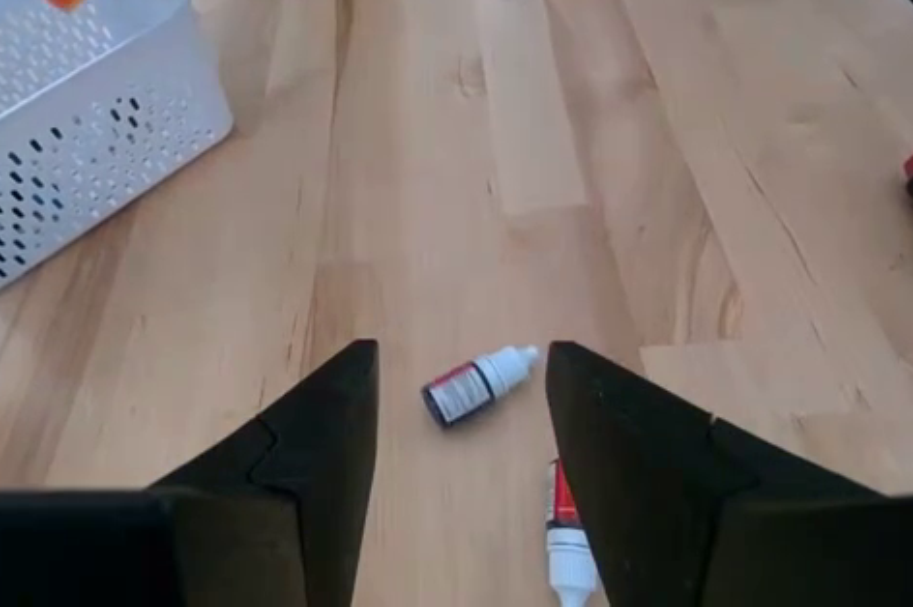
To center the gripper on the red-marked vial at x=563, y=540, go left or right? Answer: right
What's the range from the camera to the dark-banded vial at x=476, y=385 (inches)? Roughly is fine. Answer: 9 in.
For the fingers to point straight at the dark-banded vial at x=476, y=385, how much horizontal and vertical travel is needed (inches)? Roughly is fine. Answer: 1 in right and 3 in down, then it's aligned.
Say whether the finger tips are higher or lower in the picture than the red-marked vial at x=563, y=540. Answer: The finger tips are higher in the picture.
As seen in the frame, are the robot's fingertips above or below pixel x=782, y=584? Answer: In the frame, the robot's fingertips are above pixel x=782, y=584.
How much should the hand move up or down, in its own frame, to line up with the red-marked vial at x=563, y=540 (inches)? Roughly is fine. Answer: Shift 4 in down to line up.
